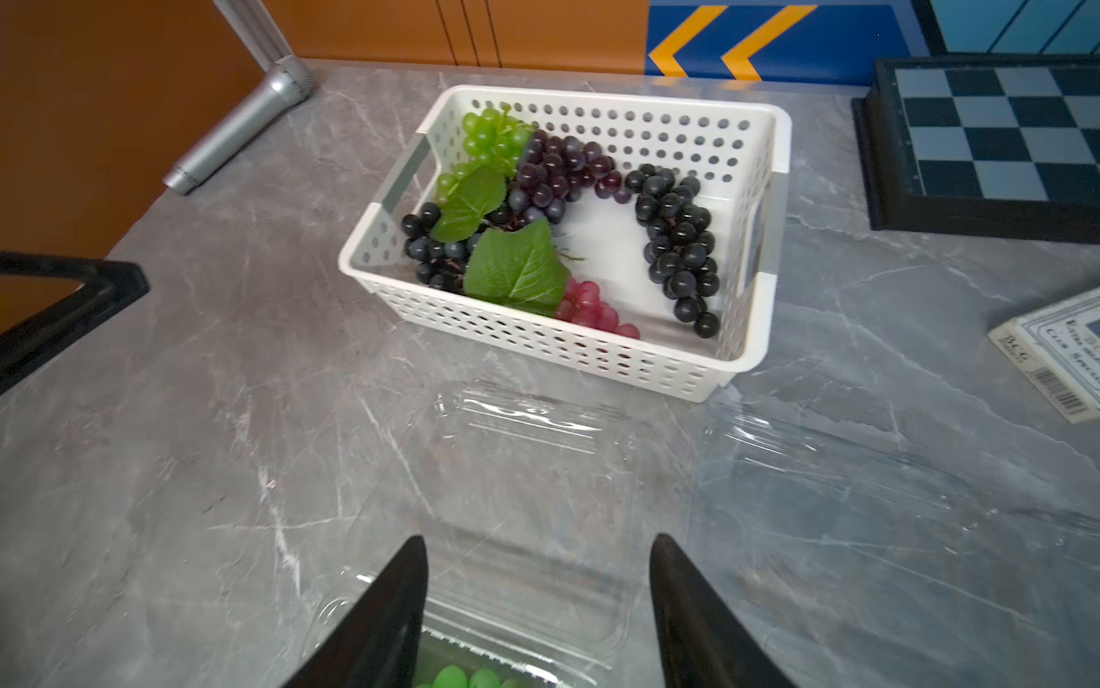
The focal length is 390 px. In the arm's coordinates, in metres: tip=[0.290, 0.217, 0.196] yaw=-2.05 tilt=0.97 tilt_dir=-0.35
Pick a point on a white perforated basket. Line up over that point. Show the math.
White perforated basket: pixel (595, 363)
Spot straight below the gripper: (589, 560)
Gap right in the image ≈ 0.012 m
Gap up in the image ≈ 0.119 m
Image right, in the arm's axes = (cos(yaw), sin(yaw)) = (cos(-2.05), sin(-2.05)) = (-0.461, -0.887)
Image up, in the arm's axes = (-sin(yaw), cos(yaw)) = (0.887, -0.461)
Move = gap right × image right + gap up × image up = 0.012 × (-0.461, -0.887) + 0.119 × (0.887, -0.461) = (0.100, -0.066) m
Target = tip + move = (0.290, 0.217) + (0.100, -0.066) = (0.390, 0.151) m
Length of the move = √(0.100² + (-0.066)²) = 0.120 m
Already lined up (within 0.02 m)? 0.120 ≥ 0.02, so no
